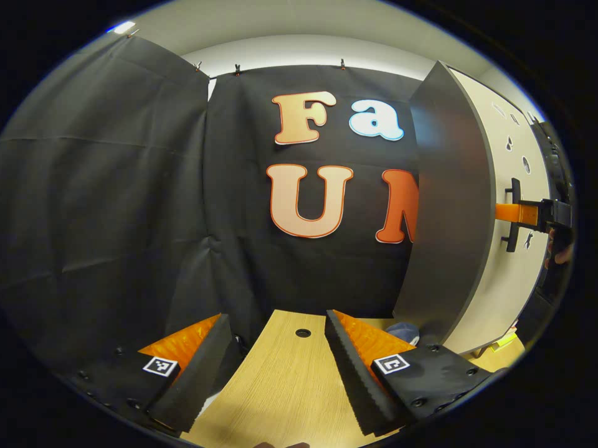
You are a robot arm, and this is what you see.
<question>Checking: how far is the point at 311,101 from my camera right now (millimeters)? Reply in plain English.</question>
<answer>Relative to the camera, the point at 311,101 sits at a depth of 750 mm.</answer>
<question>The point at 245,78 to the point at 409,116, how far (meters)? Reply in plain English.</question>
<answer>Measured in 3D, the distance from the point at 245,78 to the point at 409,116 is 0.854 m.</answer>
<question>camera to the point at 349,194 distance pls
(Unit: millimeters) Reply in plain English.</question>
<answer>From the viewpoint of this photo, the point at 349,194 is 735 mm away.</answer>
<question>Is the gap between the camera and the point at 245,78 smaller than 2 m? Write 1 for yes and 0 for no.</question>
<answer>1</answer>
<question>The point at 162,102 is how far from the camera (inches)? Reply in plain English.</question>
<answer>Along the camera's viewing axis, the point at 162,102 is 19.4 in out.</answer>
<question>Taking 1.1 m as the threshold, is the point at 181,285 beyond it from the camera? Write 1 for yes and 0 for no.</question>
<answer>0</answer>
